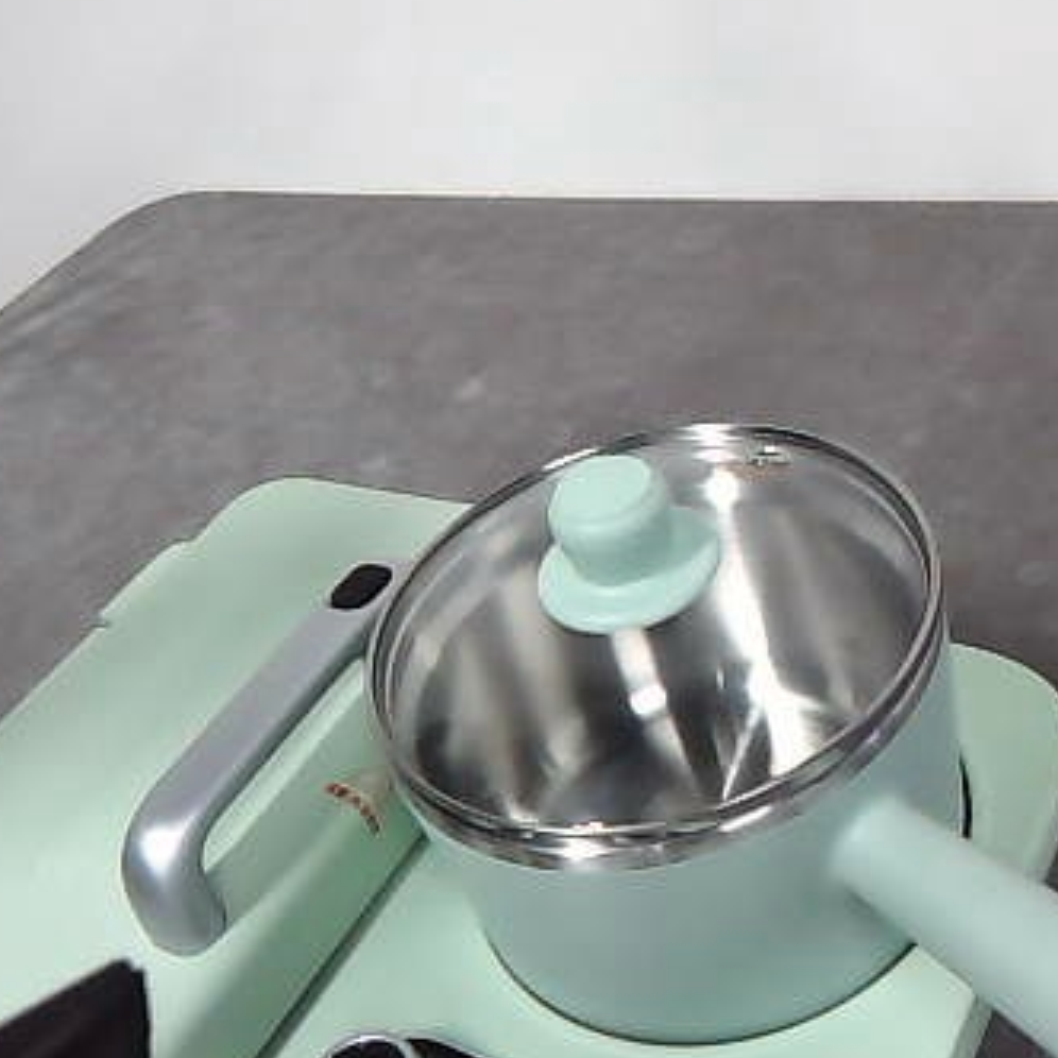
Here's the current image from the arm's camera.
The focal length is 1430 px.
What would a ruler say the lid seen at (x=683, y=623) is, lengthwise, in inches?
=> 6.1in
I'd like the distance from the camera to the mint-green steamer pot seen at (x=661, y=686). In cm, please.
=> 37.1cm
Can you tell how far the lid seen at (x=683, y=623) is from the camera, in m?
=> 0.367m
